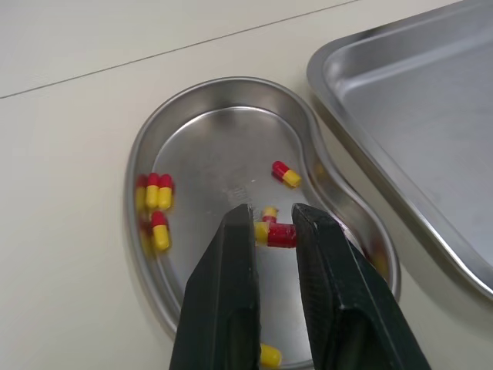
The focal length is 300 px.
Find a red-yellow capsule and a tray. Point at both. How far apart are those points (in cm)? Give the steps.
Red-yellow capsule: at (281, 171), depth ≈ 18.0 cm
Tray: at (218, 135), depth ≈ 20.1 cm
Offset in the image plane ≈ 4.7 cm
Depth offset = 20.1 - 18.0 = 2.1 cm
Distance = √(offset in the image plane² + depth offset²) = √(4.7² + 2.1²) = 5.1 cm
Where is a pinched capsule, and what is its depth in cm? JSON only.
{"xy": [273, 234], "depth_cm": 10.5}
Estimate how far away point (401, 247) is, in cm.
15.8
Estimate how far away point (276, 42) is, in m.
0.253
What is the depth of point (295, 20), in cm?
27.1
